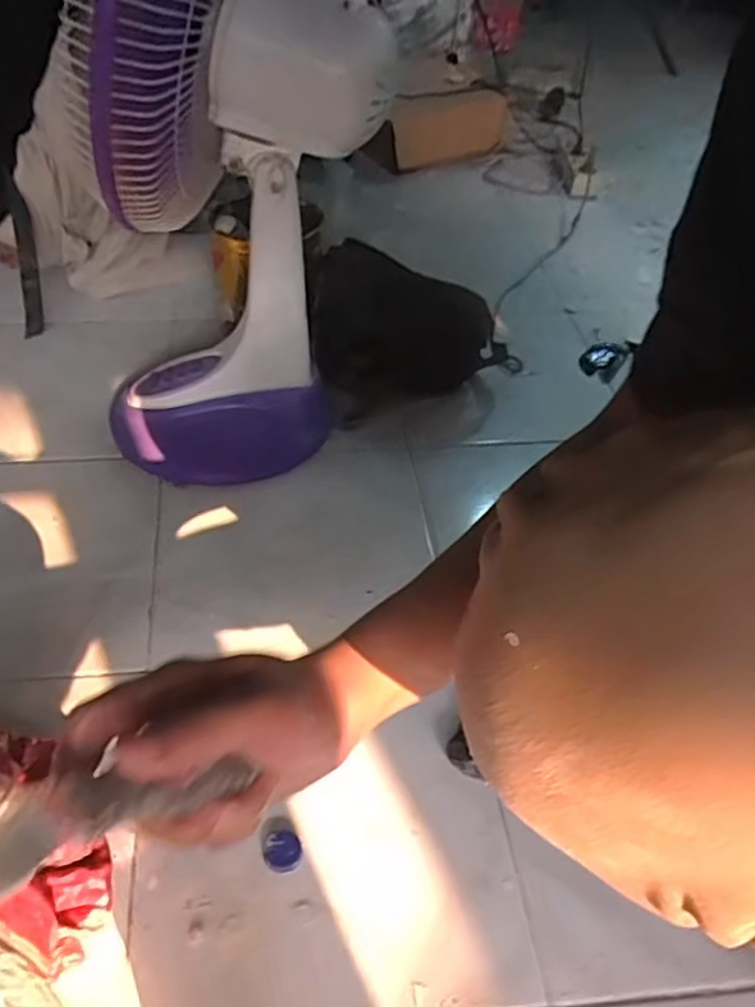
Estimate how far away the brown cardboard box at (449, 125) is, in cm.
142.4
